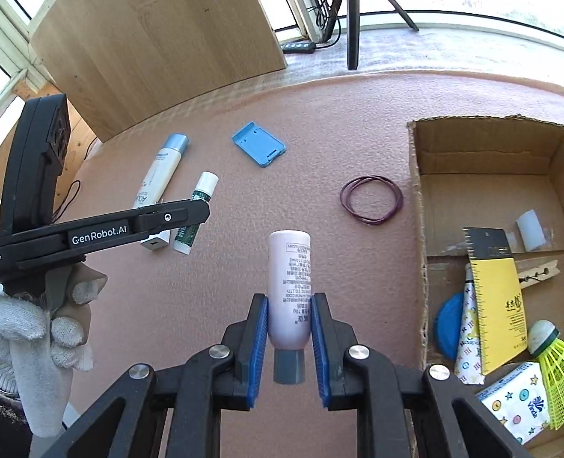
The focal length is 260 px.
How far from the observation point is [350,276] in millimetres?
199

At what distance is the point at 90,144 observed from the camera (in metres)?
0.60

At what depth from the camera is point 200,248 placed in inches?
10.59

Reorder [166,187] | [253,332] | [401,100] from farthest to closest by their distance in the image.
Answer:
[166,187] → [401,100] → [253,332]

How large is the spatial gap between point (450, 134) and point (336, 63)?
0.26m

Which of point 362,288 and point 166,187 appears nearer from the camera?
point 362,288

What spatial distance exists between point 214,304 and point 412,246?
0.590 ft

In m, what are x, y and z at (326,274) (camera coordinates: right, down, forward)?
(0.035, 0.036, 0.208)

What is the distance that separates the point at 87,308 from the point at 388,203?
253mm

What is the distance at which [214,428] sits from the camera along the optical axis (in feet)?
0.16

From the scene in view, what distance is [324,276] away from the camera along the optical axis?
0.21m

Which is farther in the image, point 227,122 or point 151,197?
point 227,122

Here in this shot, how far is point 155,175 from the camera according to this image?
325 millimetres

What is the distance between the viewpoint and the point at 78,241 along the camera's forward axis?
0.332ft

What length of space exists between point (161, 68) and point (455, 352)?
583 mm

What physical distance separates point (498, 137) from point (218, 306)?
0.29 meters

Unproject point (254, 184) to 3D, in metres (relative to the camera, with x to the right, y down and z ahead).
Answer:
(-0.029, -0.048, 0.280)

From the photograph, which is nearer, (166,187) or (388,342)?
(388,342)

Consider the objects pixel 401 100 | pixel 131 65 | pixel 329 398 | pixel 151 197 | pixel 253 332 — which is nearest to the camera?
pixel 329 398

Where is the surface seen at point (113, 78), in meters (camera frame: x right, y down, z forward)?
(-0.366, -0.326, 0.415)

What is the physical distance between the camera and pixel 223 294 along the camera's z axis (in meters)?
0.23

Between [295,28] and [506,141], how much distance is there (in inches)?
17.88

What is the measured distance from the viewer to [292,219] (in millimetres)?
243
